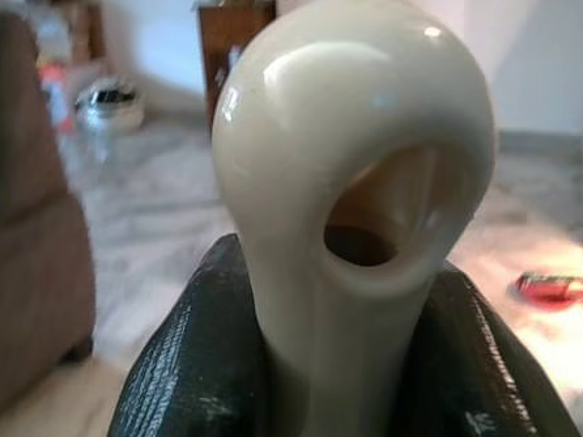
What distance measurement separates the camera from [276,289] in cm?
6.2

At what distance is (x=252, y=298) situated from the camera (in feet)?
0.23

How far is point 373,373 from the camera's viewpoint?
6.8cm

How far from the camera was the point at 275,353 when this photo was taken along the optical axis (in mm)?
68

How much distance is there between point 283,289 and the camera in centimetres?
6.1

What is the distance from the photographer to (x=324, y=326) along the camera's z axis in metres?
0.06

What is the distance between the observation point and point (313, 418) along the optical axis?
71 millimetres

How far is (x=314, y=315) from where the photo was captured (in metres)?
0.06
